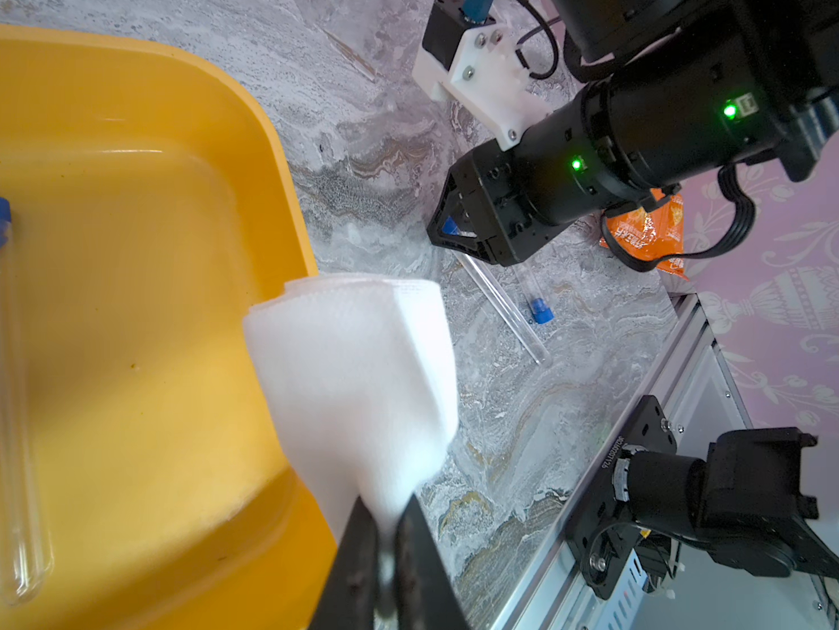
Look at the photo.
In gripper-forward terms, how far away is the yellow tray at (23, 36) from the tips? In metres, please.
0.105 metres.

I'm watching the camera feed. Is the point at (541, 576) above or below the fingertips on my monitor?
Below.

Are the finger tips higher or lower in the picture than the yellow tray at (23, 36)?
Lower.

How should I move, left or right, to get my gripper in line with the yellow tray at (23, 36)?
Left.

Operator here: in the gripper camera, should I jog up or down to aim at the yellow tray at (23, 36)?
Up.

